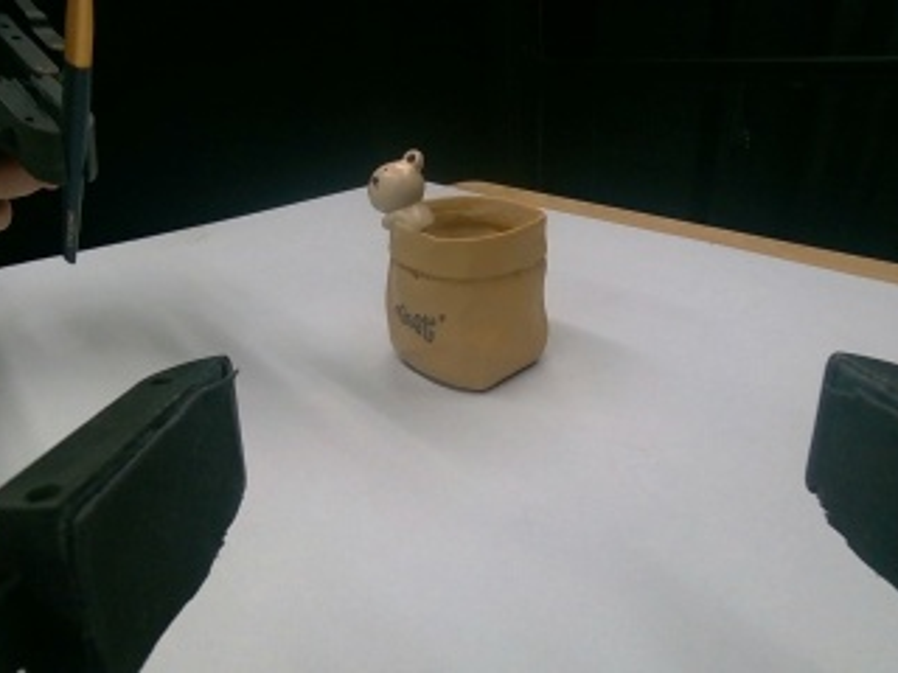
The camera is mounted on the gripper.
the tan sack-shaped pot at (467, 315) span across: 76 millimetres.
